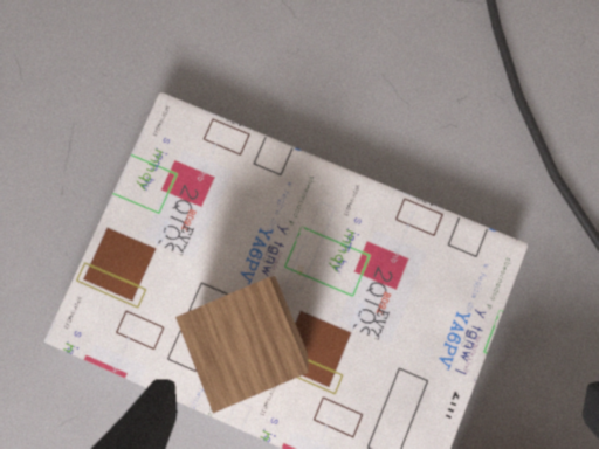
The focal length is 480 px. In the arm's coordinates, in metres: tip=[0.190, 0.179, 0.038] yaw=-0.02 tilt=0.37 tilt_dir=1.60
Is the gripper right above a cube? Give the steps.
Cube: at (243, 344)
Where the gripper would land: (346, 341)
Offset right in the picture ≈ -0.041 m
Offset up in the picture ≈ 0.004 m
Picture right, in the arm's axes = (cos(yaw), sin(yaw)) = (cos(-0.02), sin(-0.02)) = (1.000, -0.020)
Picture up, in the arm's axes = (-sin(yaw), cos(yaw)) = (0.020, 1.000)
Move = offset right × picture right + offset up × picture up = -0.041 × (1.000, -0.020) + 0.004 × (0.020, 1.000) = (-0.041, 0.005) m
Target = tip + move = (0.190, 0.179) + (-0.041, 0.005) = (0.149, 0.184) m
Length of the move = √((-0.041)² + 0.005²) = 0.041 m
Lined up (within 0.02 m)? 0.041 ≥ 0.02, so no
